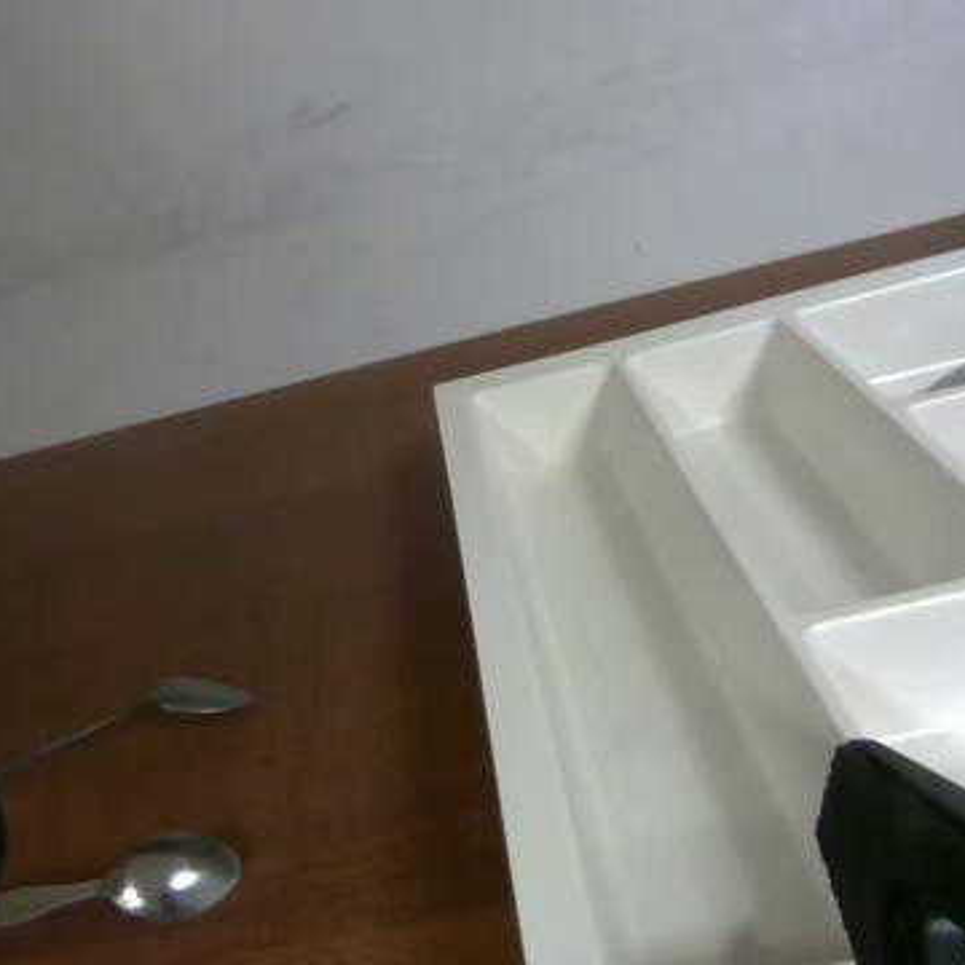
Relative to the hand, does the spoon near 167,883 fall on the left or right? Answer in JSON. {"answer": "left"}
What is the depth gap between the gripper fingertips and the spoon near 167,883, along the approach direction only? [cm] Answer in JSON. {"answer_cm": 12.6}
